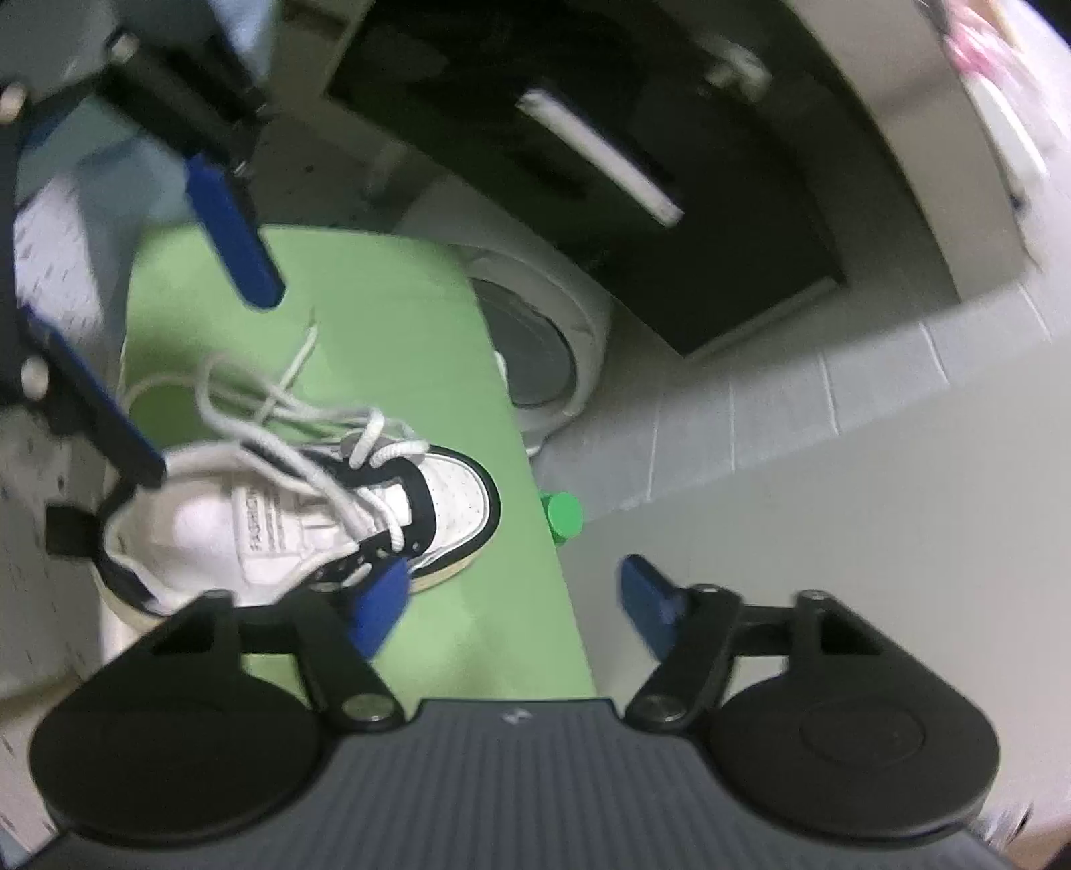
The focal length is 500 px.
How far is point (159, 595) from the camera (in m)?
0.147
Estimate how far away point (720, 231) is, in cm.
36.6
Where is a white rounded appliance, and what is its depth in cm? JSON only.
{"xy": [544, 312], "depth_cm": 51.0}
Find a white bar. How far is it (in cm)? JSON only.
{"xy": [537, 104], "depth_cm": 28.4}
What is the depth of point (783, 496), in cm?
34.8
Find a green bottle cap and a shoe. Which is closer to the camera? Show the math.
Green bottle cap: pixel (563, 508), depth ≈ 49.1 cm
Shoe: pixel (251, 514), depth ≈ 21.2 cm
Depths: 21.2 < 49.1
Closer to the camera: shoe
